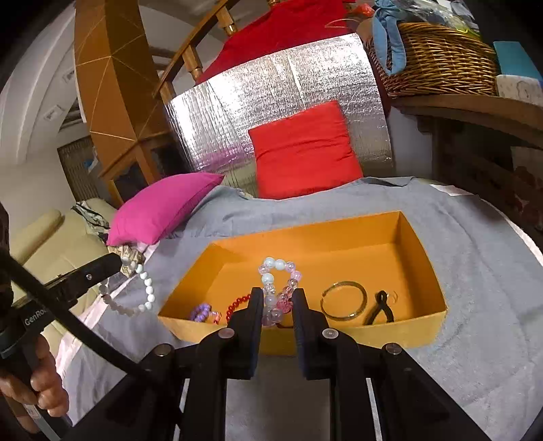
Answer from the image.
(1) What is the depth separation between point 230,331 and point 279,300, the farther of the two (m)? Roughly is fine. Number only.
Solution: 0.05
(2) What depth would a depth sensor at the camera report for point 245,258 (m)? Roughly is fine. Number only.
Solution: 0.42
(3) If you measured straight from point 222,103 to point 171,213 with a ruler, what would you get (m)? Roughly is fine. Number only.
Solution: 0.61
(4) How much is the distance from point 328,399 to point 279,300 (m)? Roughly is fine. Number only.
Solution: 0.14
